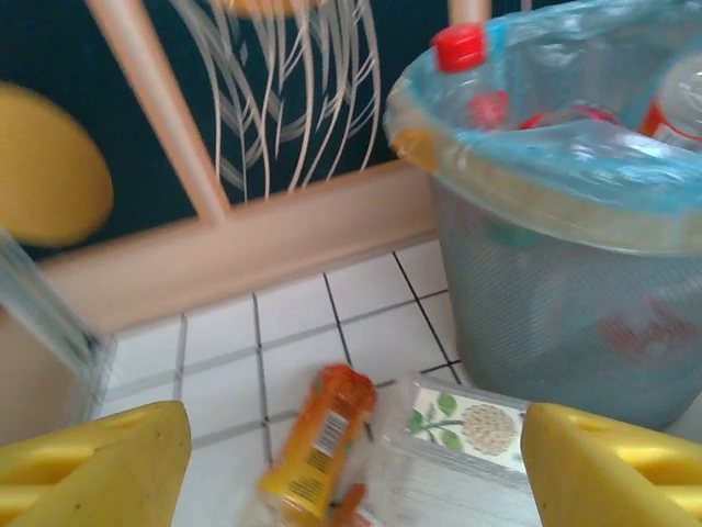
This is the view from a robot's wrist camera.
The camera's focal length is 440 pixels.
[request] Please estimate the fingertips' distance from the orange bottle at <320, 440>. I need it in cm. Number only.
[reply] 28.5
